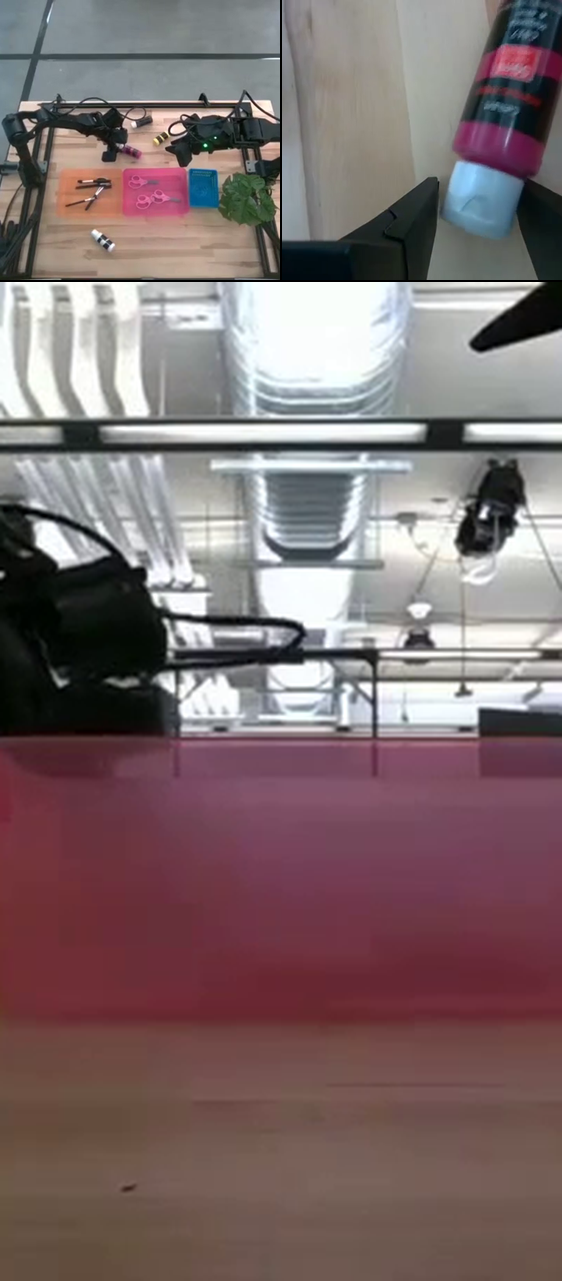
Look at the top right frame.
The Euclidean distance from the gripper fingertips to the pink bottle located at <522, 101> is 4.4 cm.
